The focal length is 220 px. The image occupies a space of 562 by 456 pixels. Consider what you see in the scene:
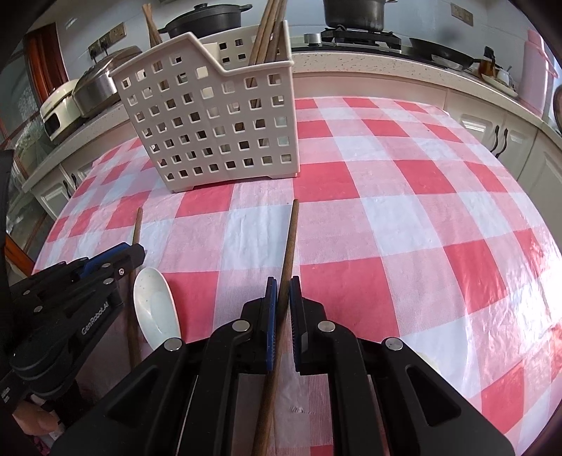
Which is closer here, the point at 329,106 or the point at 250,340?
the point at 250,340

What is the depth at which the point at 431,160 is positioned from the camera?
20.0 centimetres

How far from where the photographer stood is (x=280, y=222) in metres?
0.17

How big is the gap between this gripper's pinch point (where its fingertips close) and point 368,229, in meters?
0.08

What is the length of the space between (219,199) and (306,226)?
86mm

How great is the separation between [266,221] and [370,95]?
1.229 ft

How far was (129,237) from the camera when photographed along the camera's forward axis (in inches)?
7.07

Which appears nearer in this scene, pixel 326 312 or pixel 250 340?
pixel 250 340

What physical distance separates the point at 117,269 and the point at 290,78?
0.595ft

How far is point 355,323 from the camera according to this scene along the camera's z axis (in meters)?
0.11

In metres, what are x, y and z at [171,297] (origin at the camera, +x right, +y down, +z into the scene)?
(-0.074, 0.043, 0.126)

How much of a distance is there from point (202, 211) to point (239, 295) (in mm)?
91

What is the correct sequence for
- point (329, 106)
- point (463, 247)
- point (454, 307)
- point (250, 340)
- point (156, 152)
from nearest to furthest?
point (250, 340), point (454, 307), point (463, 247), point (156, 152), point (329, 106)

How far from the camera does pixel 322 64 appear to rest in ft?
0.97

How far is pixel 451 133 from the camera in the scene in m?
0.25

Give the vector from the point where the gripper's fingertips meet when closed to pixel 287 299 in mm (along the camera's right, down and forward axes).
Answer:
(2, 4, -4)

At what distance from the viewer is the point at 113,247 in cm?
13.5

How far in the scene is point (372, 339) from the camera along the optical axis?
0.342 feet

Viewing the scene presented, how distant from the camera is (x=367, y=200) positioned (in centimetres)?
17.0

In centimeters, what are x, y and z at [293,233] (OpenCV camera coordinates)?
(0.8, 0.1, 15.5)

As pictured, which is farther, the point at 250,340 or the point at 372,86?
the point at 372,86

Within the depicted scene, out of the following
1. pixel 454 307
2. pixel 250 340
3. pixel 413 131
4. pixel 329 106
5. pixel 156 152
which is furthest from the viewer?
pixel 329 106

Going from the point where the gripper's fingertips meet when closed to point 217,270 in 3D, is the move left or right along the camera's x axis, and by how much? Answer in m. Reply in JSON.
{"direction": "left", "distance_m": 0.047}

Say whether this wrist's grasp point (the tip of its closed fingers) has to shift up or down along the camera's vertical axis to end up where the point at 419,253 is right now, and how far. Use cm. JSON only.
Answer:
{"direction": "up", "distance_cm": 2.1}

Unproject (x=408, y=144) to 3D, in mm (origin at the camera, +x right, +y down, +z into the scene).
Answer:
(158, -110, 224)

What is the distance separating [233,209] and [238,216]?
1.0 cm

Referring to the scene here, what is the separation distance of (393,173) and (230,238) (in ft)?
0.54
